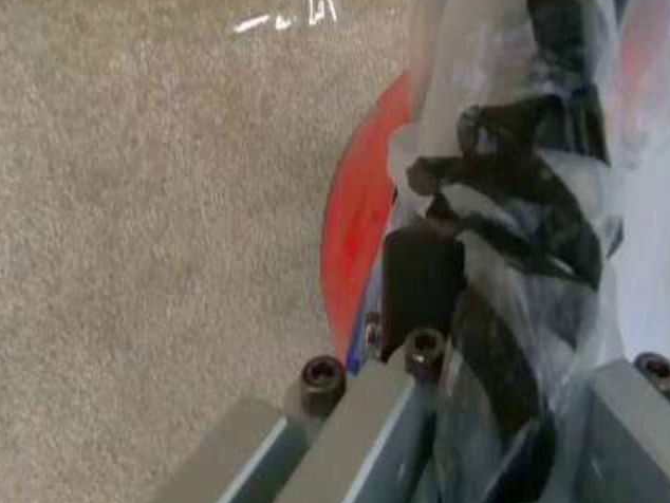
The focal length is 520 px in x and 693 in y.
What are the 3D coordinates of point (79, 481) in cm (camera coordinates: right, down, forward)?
(-16.5, 11.2, 36.4)

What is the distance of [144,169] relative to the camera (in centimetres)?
38.2

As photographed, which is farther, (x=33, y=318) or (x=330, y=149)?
(x=330, y=149)

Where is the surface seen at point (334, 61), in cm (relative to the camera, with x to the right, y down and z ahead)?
(0.0, -11.8, 42.6)

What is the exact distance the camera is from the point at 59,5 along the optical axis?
0.38 metres

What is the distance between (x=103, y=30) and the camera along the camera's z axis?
38.3 centimetres

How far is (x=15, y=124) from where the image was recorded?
14.39 inches

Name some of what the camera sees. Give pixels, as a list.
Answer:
- small red pail (356, 207)

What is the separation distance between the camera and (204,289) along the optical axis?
0.39 meters

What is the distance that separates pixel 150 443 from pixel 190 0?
9.57 inches

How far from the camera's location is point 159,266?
1.247 feet

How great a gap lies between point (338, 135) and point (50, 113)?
7.95 inches

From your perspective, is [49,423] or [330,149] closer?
[49,423]

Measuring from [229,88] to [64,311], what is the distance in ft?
0.53

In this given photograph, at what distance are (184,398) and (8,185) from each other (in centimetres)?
15.5

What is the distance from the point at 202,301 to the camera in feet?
1.27

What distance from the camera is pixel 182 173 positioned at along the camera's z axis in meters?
0.39
